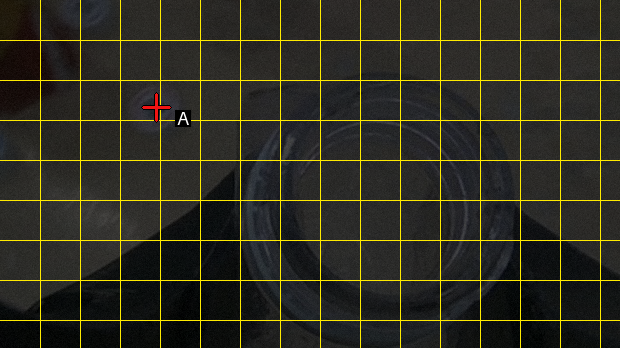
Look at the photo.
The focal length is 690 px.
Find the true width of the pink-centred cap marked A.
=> Approx. 3.1 centimeters
